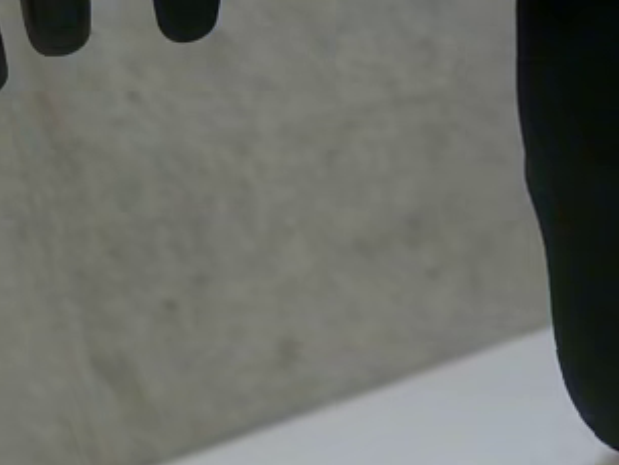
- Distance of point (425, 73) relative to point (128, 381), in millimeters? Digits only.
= 469
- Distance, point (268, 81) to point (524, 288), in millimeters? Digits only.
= 406
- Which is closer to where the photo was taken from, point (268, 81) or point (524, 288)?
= point (268, 81)
